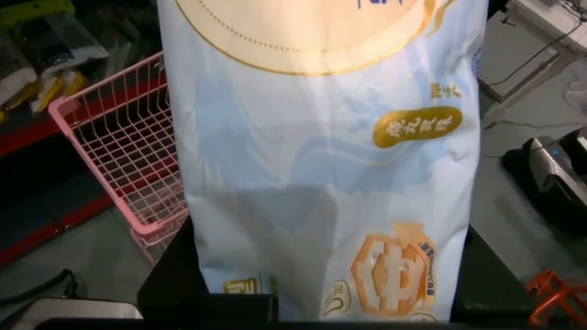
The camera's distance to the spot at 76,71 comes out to 2.4 feet.
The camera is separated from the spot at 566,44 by 4.0 feet.
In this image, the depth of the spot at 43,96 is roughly 2.4 feet.
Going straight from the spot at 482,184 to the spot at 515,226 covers 0.8 feet.
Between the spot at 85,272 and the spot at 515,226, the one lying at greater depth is the spot at 515,226.
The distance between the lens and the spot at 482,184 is 5.0 feet.
